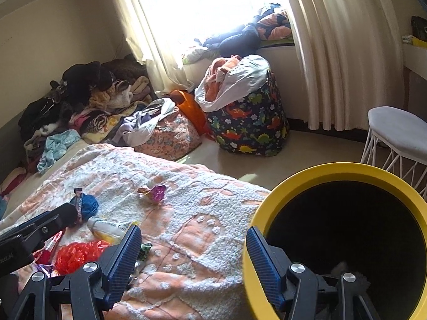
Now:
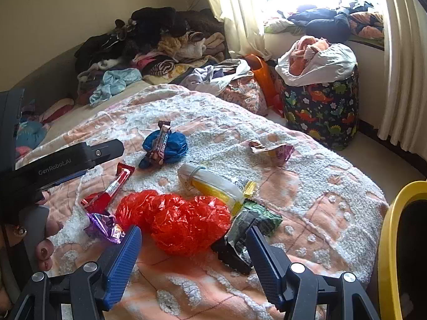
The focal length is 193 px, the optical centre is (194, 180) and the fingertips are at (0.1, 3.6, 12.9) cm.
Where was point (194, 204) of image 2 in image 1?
[88, 247]
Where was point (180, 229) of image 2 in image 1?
[79, 265]
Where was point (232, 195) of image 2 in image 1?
[116, 236]
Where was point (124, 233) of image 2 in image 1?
[59, 274]
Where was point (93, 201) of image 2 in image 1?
[39, 257]
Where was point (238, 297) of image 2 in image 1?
[122, 305]
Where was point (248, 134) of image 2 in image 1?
[140, 182]
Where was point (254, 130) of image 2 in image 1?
[146, 176]
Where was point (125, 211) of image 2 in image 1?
[59, 260]
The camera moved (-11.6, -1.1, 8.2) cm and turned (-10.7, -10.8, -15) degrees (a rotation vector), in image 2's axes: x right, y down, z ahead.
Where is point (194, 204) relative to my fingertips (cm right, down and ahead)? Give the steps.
Same point in image 1: (88, 247)
Lens distortion: too large to triangulate
Depth: about 18.7 cm
Right of the camera = (x - centre x) * depth / focal length = (194 - 194) * 18.7 / 193 = 0.0 cm
Down from the camera = (y - centre y) * depth / focal length = (204 - 180) * 18.7 / 193 = 2.3 cm
Offset = (right, down, depth) - fingertips = (0.0, 2.3, 18.7) - (0.1, 3.6, 12.9) = (-0.1, -1.3, 5.8) cm
Between the fingers? no
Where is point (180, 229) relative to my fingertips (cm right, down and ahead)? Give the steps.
Same point in image 1: (79, 265)
Lens distortion: too large to triangulate
Depth: about 16.5 cm
Right of the camera = (x - centre x) * depth / focal length = (180 - 194) * 16.5 / 193 = -1.2 cm
Down from the camera = (y - centre y) * depth / focal length = (229 - 180) * 16.5 / 193 = 4.2 cm
Offset = (right, down, depth) - fingertips = (-1.2, 4.2, 16.5) - (0.1, 3.6, 12.9) = (-1.3, 0.6, 3.6) cm
Between the fingers? no
